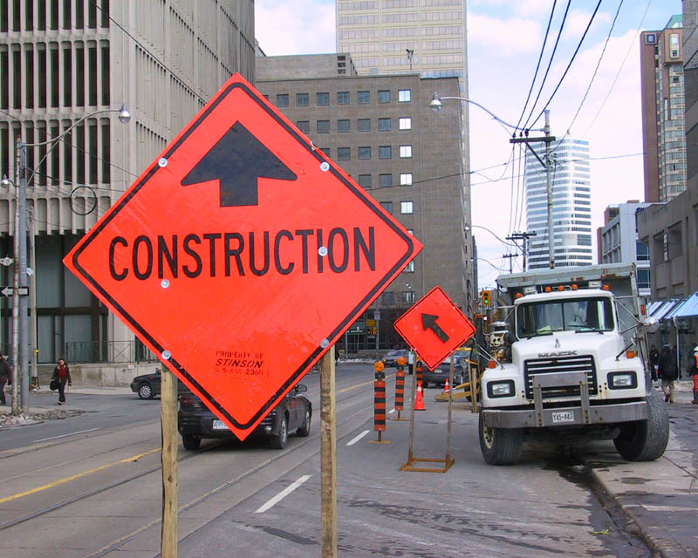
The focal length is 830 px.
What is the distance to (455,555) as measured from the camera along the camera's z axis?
7.65 metres

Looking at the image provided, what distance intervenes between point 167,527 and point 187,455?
1147cm

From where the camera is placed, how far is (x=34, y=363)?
4150 cm

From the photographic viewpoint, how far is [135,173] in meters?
47.2

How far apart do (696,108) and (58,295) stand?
3771 cm

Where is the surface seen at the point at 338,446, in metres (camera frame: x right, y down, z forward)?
(-0.20, 3.33, 16.41)

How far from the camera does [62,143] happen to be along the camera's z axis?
47406 millimetres

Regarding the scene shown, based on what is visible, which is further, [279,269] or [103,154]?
[103,154]

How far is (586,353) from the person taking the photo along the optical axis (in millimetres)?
12836

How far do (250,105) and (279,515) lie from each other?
20.9ft

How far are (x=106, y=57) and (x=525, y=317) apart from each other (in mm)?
38958

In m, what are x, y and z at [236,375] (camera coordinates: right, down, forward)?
(-0.52, 0.44, 3.78)

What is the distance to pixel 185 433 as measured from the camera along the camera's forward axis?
15.2 m

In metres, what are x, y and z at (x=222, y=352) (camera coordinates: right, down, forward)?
(-0.59, 0.34, 3.84)

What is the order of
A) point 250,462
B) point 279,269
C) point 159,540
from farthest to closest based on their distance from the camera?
point 250,462, point 159,540, point 279,269

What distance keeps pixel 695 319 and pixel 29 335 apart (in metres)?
36.0

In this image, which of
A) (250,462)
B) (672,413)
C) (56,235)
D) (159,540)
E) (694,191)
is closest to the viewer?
(159,540)

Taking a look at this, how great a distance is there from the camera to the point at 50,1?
47.2 meters

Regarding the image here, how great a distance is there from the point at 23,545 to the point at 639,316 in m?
11.3

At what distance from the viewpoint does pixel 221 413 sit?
3773 mm

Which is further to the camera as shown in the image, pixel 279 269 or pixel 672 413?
pixel 672 413

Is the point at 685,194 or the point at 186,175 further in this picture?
the point at 685,194

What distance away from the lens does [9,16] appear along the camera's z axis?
47.3 metres
